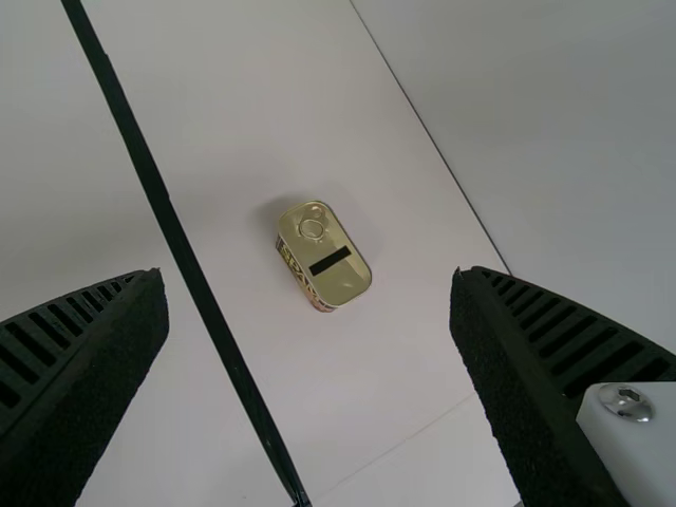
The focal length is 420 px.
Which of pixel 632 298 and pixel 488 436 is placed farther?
pixel 488 436

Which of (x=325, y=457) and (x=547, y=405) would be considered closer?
(x=547, y=405)

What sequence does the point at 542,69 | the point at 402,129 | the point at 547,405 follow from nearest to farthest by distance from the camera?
the point at 547,405 → the point at 542,69 → the point at 402,129

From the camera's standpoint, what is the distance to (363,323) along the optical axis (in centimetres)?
41.6

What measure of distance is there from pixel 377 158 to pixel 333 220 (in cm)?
12.5

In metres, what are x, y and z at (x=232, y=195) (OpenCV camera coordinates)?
(-0.108, -0.058, 0.422)

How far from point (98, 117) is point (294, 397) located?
0.338 m

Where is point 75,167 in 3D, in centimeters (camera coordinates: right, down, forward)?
(-25.3, -8.2, 39.5)

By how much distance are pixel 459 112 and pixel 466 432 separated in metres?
0.332

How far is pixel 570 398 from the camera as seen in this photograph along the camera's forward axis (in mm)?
68

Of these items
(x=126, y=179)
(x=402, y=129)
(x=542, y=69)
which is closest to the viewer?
(x=542, y=69)

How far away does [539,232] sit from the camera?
42.0cm

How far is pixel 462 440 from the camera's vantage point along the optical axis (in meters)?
0.404

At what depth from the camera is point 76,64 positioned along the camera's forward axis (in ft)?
1.395

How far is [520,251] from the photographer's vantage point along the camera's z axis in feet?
1.483

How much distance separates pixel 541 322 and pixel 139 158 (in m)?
0.420

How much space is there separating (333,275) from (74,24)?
38.7 cm

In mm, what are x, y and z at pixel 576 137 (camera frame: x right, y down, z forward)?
(200, -97, 346)

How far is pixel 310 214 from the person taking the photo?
38.5 centimetres

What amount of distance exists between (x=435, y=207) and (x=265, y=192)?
19.1 centimetres

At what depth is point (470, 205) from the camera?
19.16 inches

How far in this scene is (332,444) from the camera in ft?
1.236
